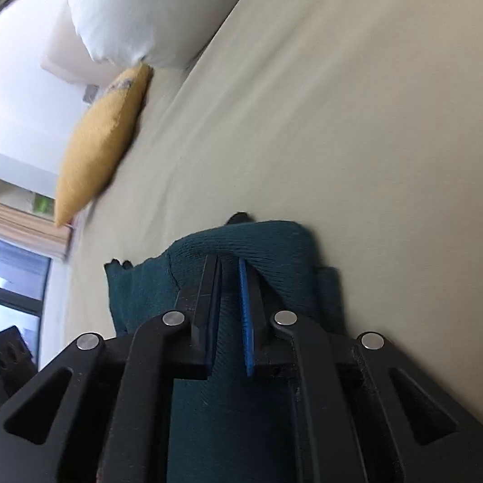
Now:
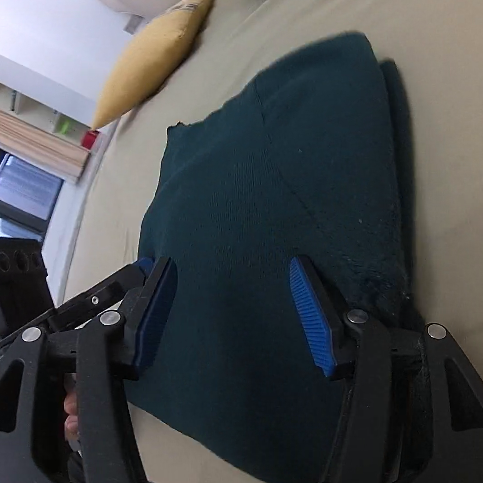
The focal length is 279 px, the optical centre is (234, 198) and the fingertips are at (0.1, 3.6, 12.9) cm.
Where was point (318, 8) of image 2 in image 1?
[227, 109]
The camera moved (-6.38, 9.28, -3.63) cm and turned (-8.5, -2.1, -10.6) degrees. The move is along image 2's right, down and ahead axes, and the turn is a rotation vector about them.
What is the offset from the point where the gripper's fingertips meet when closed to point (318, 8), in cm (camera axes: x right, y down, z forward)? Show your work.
Match in image 1: (227, 109)
Lens distortion: too large to triangulate
Depth ≈ 21.1 cm
Right of the camera ≈ 8.0 cm
Down from the camera ≈ -18.0 cm
Offset = (right, down, depth) - fingertips = (8.0, -18.0, 21.1) - (0.1, 3.6, 12.9) = (7.9, -21.6, 8.2) cm
If I closed now, would that point be between the fingertips? no
